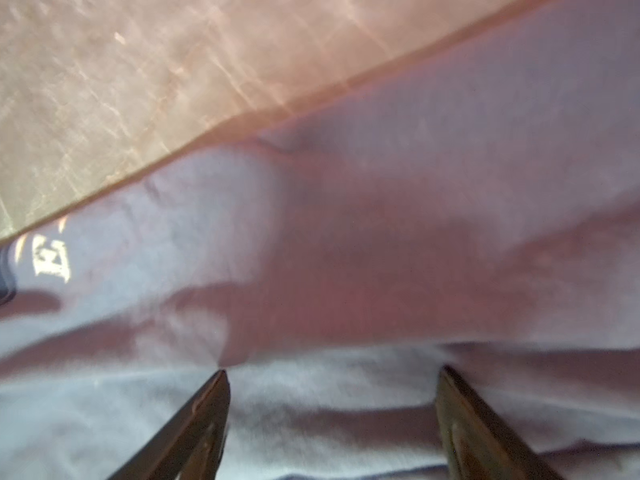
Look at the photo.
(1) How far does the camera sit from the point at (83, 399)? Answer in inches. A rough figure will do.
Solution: Close to 5 inches.
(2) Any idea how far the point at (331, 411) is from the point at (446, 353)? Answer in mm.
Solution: Best guess: 46 millimeters.
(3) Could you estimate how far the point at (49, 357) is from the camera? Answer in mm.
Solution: Its depth is about 123 millimeters.
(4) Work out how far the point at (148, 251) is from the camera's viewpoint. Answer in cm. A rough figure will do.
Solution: Roughly 11 centimeters from the viewpoint.
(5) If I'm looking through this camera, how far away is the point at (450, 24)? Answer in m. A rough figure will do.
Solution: Maybe 0.08 meters.
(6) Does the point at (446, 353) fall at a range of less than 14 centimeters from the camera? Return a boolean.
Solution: True
